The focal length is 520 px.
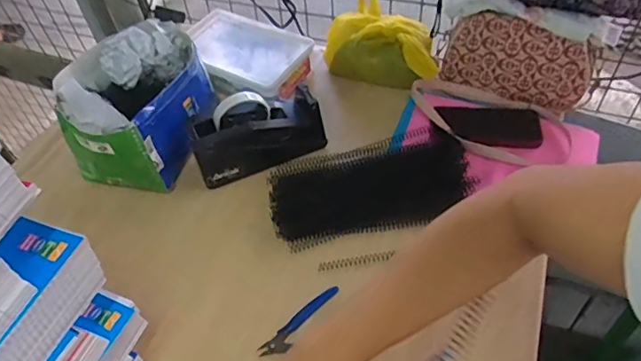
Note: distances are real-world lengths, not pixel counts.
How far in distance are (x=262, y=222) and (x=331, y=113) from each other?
0.995ft

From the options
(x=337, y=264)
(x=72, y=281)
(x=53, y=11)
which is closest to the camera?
(x=72, y=281)

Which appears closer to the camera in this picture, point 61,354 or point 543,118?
point 61,354

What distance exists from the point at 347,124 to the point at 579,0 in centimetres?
41.9

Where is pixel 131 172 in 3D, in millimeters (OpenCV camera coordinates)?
(-284, -12, 773)

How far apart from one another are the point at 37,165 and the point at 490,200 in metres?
0.774

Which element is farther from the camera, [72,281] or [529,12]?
[529,12]

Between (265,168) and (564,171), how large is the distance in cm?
52.8

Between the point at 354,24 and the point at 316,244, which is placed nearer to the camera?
the point at 316,244

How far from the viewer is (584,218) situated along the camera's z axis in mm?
344

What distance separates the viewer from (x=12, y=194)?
396 millimetres

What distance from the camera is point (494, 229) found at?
0.376m

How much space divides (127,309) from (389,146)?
47.2 centimetres

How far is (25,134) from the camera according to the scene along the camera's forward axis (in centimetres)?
194.3

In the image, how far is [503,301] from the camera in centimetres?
59.4

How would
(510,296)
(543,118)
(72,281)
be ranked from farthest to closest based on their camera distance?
(543,118)
(510,296)
(72,281)

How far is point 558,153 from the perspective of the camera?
83.3 cm

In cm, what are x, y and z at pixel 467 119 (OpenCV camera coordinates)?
(25.0, -10.4, 88.7)

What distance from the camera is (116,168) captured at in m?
0.776

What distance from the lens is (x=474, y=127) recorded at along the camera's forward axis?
0.888 metres

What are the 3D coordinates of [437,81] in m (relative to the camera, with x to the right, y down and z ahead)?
(0.202, -0.172, 0.900)

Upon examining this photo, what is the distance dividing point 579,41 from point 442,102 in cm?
22.3

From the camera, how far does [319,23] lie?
1.039 m
